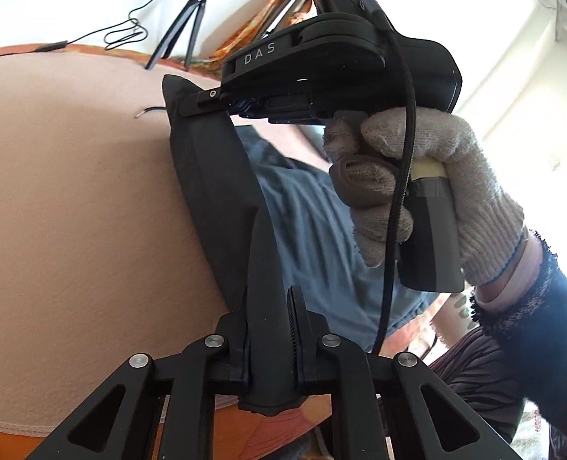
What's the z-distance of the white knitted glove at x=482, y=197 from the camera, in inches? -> 3.8 inches
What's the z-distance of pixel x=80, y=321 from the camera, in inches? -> 3.8 inches
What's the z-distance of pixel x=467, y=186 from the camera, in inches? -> 3.9 inches
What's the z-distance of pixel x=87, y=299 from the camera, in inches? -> 4.1 inches
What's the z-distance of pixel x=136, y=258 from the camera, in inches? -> 5.6 inches
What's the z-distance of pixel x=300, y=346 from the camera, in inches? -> 3.0 inches
